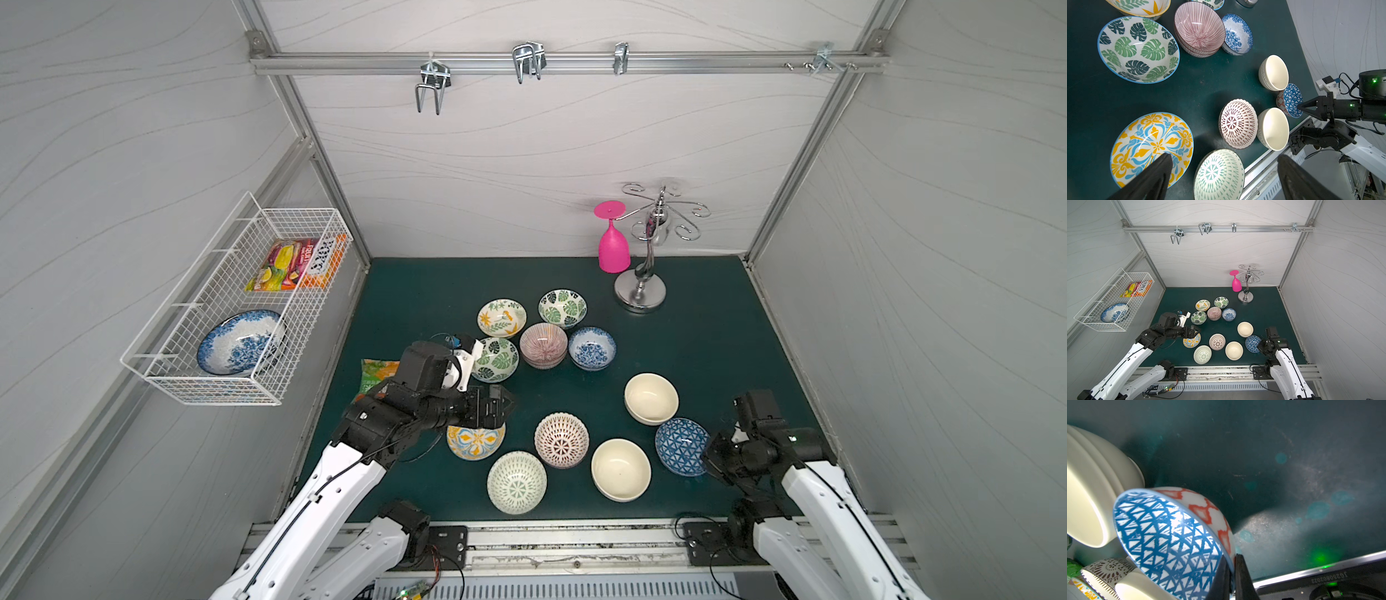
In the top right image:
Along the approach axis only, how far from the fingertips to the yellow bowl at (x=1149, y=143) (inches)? 3.7
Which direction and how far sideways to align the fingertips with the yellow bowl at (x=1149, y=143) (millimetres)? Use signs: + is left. 147
